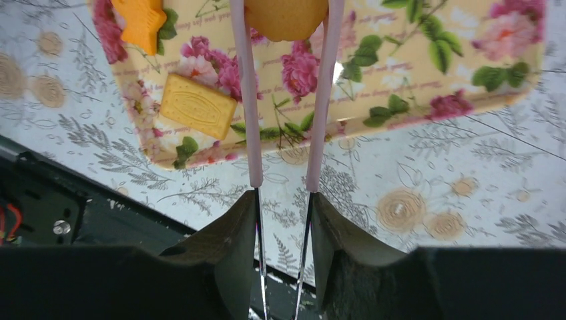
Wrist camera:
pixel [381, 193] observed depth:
24.5 centimeters
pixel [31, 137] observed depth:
25.9 centimeters
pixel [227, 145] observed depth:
23.9 centimeters
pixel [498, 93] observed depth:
20.5 centimeters
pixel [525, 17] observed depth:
18.8 centimeters
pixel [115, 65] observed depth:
21.6 centimeters
